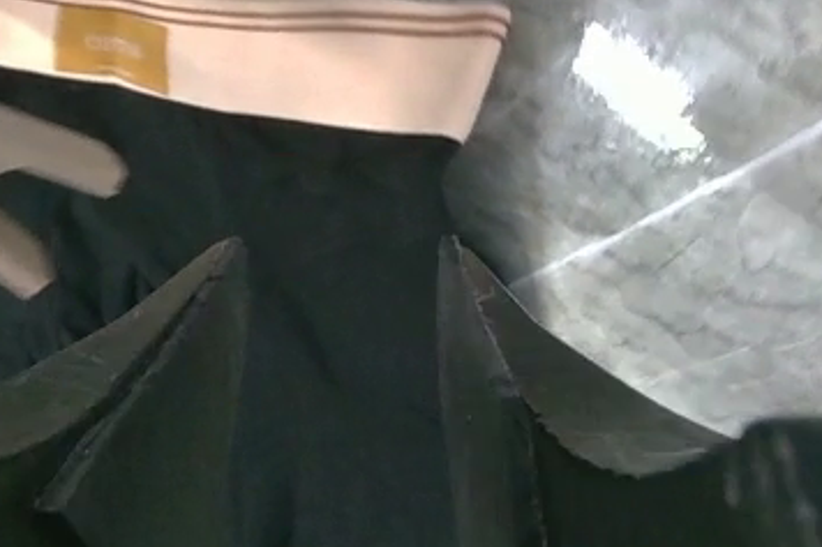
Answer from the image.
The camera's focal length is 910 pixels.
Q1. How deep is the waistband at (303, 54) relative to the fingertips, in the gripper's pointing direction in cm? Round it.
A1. 11 cm

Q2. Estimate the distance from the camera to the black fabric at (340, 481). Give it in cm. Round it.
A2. 29 cm

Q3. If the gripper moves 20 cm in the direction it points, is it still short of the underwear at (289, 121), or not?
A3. nope

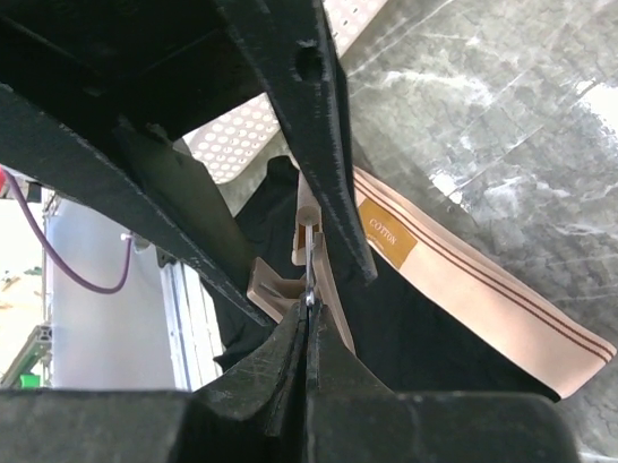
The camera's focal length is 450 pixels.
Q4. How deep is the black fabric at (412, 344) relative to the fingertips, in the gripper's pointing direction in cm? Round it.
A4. 6 cm

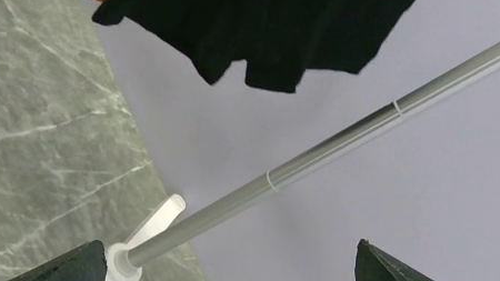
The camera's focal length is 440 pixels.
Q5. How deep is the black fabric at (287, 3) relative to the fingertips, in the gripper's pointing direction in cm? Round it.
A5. 31 cm

